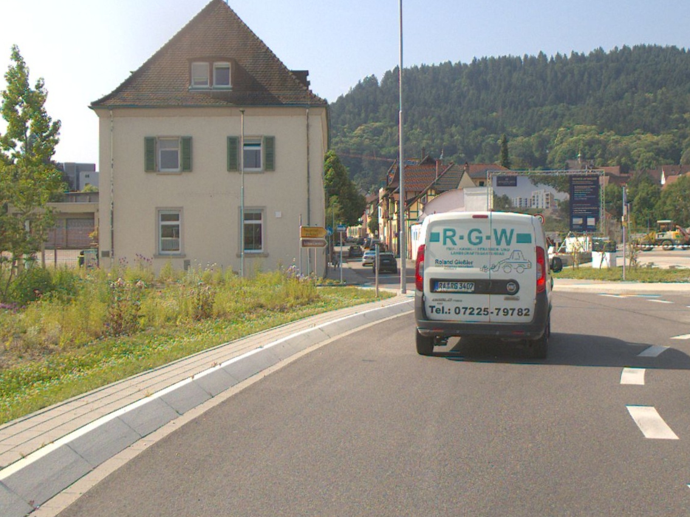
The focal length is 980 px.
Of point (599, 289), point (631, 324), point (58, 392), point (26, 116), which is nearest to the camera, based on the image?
point (58, 392)

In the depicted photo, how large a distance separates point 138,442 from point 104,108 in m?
44.5

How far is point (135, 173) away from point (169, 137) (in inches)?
95.6

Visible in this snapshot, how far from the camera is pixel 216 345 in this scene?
1284 centimetres

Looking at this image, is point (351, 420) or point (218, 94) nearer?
point (351, 420)

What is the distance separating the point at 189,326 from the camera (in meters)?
16.3

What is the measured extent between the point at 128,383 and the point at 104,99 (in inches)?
1688

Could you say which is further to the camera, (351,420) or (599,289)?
(599,289)

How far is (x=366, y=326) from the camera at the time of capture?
17.3 m

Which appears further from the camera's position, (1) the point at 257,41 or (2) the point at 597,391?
(1) the point at 257,41

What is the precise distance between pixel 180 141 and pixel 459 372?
40.7 metres

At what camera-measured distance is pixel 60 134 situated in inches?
1019

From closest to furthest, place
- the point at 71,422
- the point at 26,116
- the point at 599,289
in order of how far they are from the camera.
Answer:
the point at 71,422, the point at 26,116, the point at 599,289

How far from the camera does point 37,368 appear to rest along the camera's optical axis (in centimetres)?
1124

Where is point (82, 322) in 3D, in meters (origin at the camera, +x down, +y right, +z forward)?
(0.88, -3.77, 14.20)

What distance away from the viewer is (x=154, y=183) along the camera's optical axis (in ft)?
164

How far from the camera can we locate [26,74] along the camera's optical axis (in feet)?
83.8

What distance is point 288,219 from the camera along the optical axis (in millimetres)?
50218

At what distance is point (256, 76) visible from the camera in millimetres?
51001

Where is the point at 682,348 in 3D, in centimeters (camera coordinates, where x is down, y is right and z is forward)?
(124, 494, 1434)

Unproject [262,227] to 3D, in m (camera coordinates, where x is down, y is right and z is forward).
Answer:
(-1.52, -4.27, 50.35)

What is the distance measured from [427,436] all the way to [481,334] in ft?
15.7

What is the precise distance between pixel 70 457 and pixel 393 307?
567 inches
